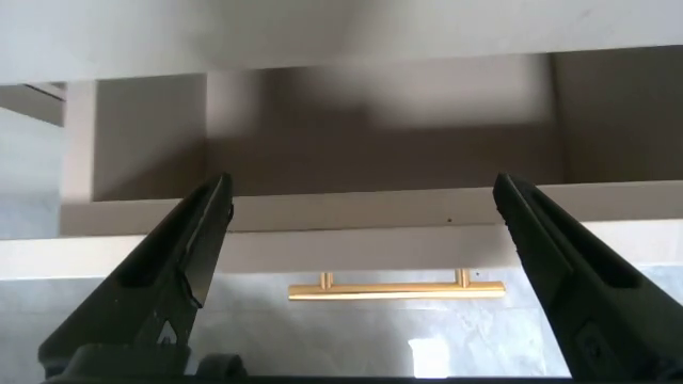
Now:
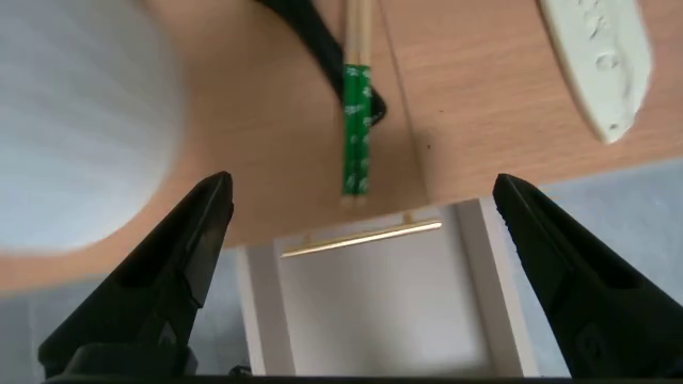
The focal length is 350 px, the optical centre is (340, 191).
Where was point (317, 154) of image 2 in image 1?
out of view
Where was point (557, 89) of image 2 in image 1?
out of view
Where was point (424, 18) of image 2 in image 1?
out of view
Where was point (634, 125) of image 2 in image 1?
out of view
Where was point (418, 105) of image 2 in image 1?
out of view
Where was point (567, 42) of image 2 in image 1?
out of view
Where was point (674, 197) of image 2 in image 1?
out of view
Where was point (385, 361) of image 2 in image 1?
out of view
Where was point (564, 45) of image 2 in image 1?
out of view
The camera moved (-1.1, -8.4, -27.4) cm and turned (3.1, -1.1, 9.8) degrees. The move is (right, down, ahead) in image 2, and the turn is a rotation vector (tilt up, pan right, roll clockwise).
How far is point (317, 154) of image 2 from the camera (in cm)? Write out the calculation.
Match in image 1: out of view, so can't triangulate
Depth ≈ 20.2 cm
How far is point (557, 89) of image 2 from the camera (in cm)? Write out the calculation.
Match in image 1: out of view, so can't triangulate
Depth ≈ 19.4 cm
